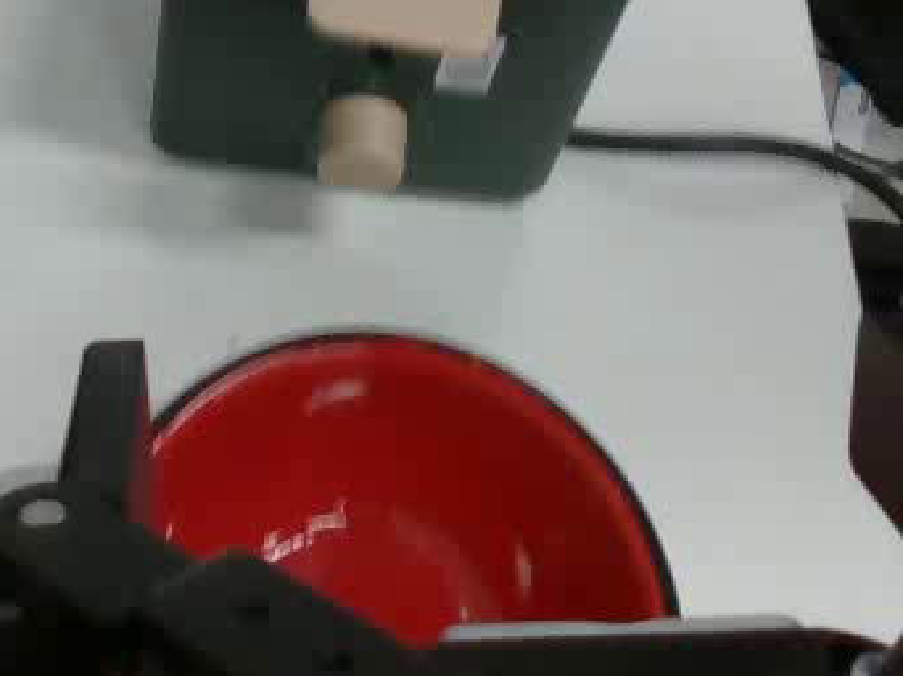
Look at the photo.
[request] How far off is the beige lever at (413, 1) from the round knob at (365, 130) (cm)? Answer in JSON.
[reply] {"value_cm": 8.2}
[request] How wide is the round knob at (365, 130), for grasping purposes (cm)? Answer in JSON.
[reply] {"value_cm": 2.5}
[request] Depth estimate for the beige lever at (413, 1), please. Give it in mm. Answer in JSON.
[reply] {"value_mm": 405}
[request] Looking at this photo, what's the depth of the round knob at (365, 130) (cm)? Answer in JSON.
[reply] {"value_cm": 48.0}
